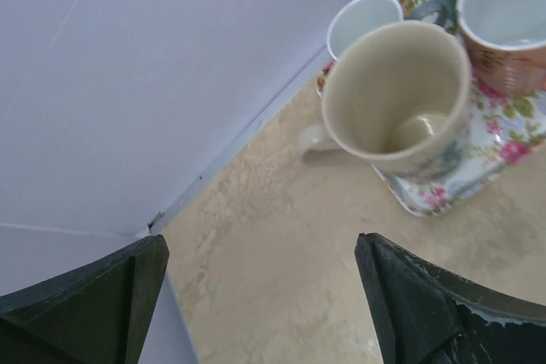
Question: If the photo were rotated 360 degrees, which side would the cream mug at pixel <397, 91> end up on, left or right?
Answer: right

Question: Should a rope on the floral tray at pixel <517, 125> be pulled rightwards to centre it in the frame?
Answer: no

